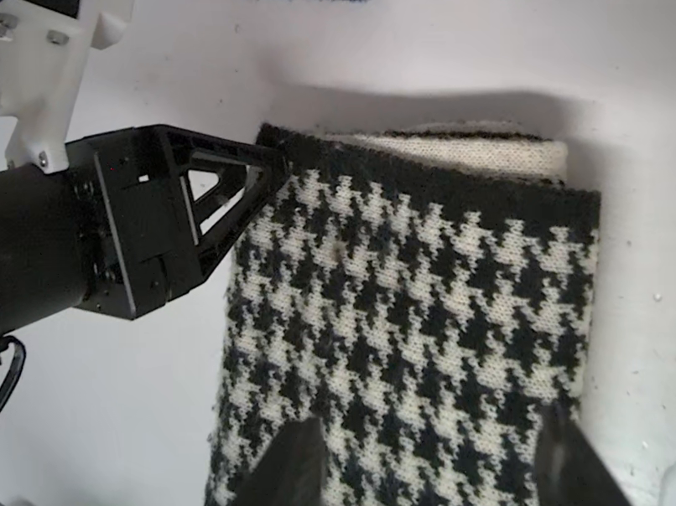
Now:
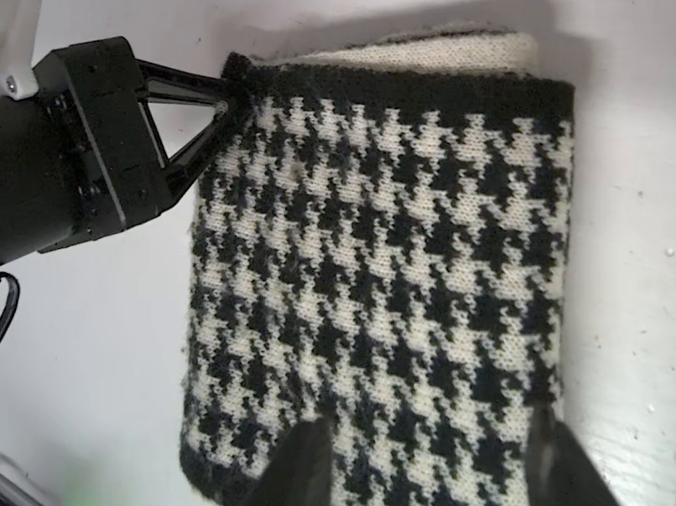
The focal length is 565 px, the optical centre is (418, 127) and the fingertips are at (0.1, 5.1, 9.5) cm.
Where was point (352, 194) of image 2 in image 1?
[389, 279]
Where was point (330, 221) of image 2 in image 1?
[366, 303]
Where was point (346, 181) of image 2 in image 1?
[384, 266]
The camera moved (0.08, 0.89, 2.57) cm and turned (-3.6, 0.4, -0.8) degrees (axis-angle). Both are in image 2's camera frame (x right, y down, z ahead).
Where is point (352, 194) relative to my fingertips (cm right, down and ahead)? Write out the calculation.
In image 1: (389, 279)
Lens distortion: small, but non-square pixels can throw off triangulation
Depth by eye ≈ 25.3 cm
Right of the camera ≈ -3.0 cm
Down from the camera ≈ 2.8 cm
Offset = (right, down, depth) - fingertips = (-3.0, 2.8, 25.3) - (0.1, 5.1, 9.5) = (-3.1, -2.3, 15.8) cm
Between the fingers? no
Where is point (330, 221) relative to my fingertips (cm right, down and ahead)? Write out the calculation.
In image 1: (366, 303)
Lens distortion: small, but non-square pixels can throw off triangulation
Depth by eye ≈ 25.7 cm
Right of the camera ≈ -4.0 cm
Down from the camera ≈ 4.0 cm
Offset = (right, down, depth) - fingertips = (-4.0, 4.0, 25.7) - (0.1, 5.1, 9.5) = (-4.1, -1.1, 16.2) cm
Between the fingers? no
